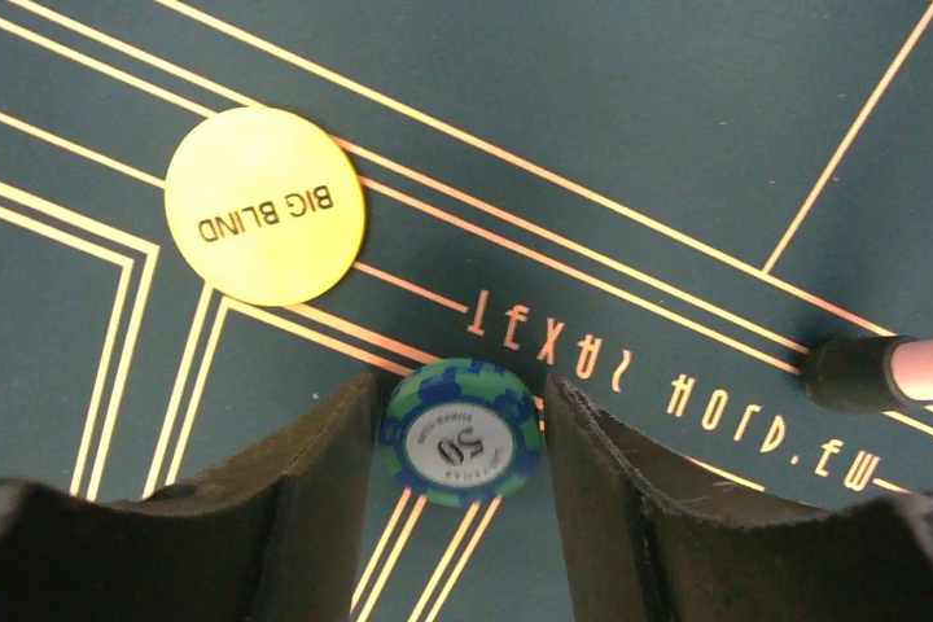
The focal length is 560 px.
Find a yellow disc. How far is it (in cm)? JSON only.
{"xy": [264, 204], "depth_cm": 13.4}
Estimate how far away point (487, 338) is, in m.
0.15
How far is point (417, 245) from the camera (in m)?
0.14
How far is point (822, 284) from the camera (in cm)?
14.6
